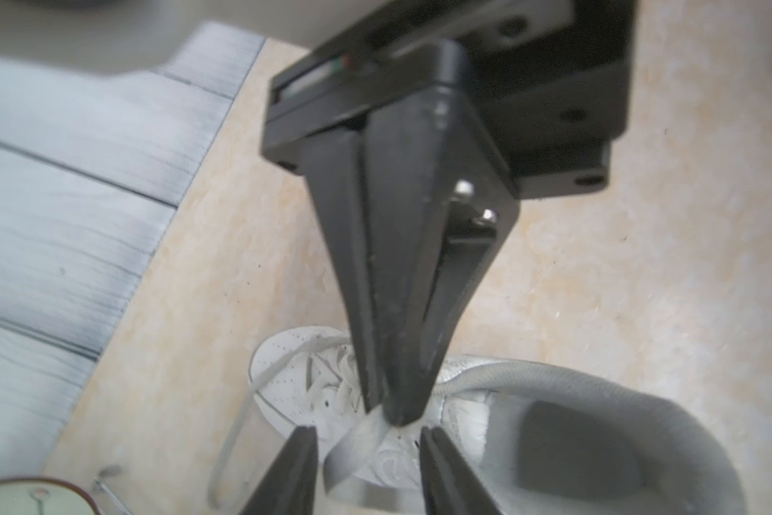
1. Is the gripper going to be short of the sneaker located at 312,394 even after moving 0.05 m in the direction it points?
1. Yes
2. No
1
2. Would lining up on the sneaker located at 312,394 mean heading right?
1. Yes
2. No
2
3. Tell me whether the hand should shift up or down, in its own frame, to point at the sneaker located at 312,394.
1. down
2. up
1
